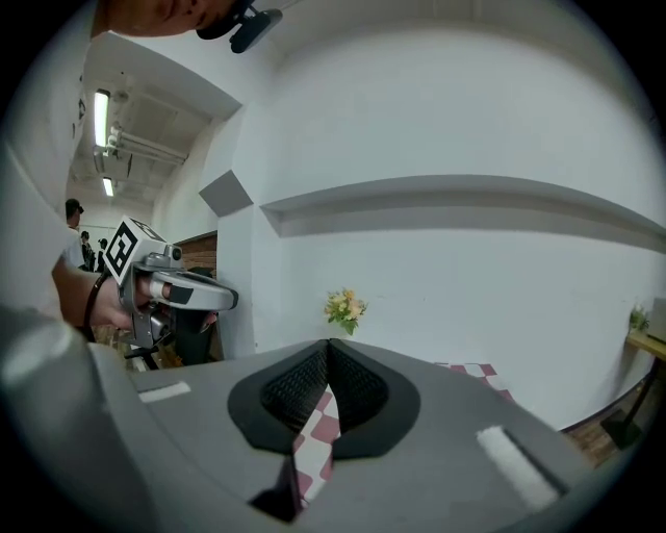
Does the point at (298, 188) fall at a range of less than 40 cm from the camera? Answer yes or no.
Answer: no
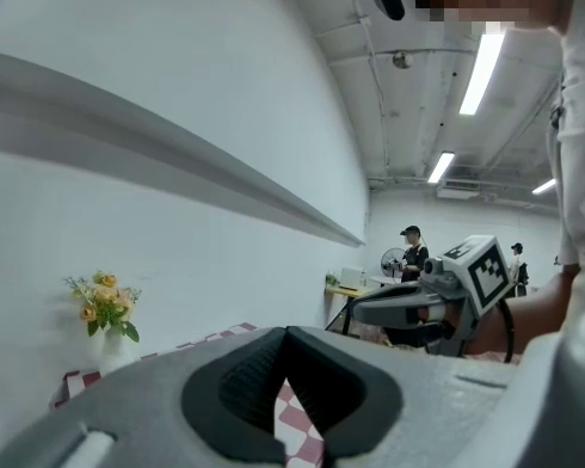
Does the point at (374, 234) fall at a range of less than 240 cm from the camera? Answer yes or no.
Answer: no
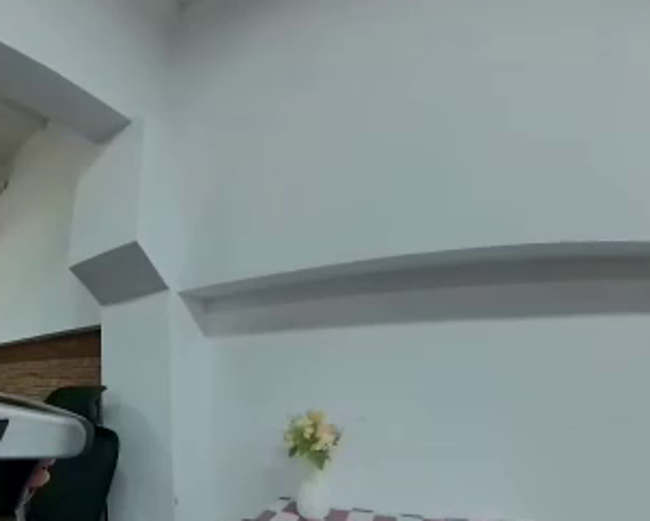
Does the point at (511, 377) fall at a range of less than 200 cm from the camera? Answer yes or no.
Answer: yes
